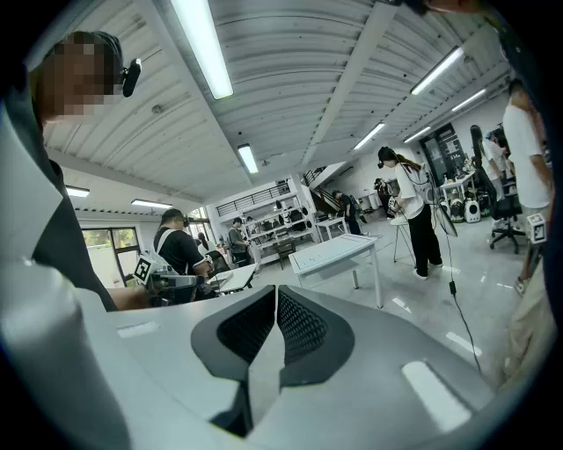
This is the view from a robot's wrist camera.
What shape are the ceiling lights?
Long, thin rectangles

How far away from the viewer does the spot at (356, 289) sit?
1.53 metres

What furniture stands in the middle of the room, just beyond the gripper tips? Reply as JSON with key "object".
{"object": "white table"}

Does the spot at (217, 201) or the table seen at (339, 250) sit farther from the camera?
the spot at (217, 201)

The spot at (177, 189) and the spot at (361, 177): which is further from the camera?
the spot at (361, 177)

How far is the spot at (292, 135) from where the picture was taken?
2.60 metres

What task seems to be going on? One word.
Unclear

